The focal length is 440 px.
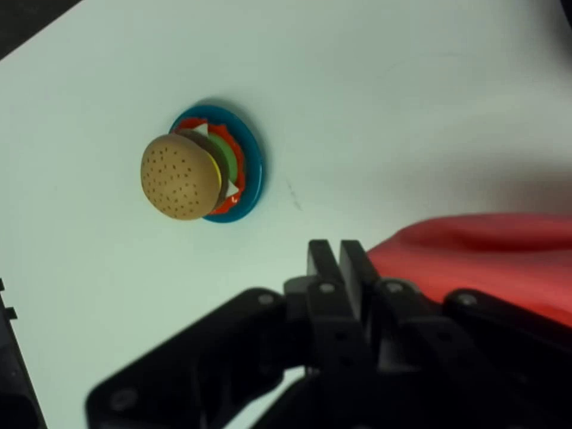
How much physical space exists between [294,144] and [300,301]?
23.0 cm

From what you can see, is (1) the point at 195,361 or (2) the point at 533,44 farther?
(2) the point at 533,44

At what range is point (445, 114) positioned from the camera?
29.1 centimetres

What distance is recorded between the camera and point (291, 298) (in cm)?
13.1

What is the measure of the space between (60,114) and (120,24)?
12.9cm

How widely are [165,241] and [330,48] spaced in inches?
9.44

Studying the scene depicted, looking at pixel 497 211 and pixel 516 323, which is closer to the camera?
pixel 516 323

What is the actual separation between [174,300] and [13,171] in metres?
0.273

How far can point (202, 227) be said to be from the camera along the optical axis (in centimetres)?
40.5

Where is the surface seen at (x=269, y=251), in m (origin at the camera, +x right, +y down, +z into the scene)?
(-0.015, 0.032, 0.378)

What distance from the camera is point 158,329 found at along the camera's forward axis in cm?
46.6

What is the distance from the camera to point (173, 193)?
32.7 centimetres

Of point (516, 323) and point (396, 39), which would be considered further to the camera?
point (396, 39)

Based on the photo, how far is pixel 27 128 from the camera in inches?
19.02

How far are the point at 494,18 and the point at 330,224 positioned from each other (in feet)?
0.555

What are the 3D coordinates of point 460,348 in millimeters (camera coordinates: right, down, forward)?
(37, 29, 97)

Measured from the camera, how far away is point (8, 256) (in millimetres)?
567

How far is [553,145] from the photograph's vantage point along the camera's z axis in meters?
0.270

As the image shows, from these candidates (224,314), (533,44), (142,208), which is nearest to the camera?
(224,314)

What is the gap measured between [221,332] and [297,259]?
26.5 cm

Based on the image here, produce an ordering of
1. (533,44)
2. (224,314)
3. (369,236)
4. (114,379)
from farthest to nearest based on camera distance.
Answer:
(369,236) > (533,44) > (224,314) > (114,379)

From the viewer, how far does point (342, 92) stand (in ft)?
1.042

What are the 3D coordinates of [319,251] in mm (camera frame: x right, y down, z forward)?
(12, 13, 157)
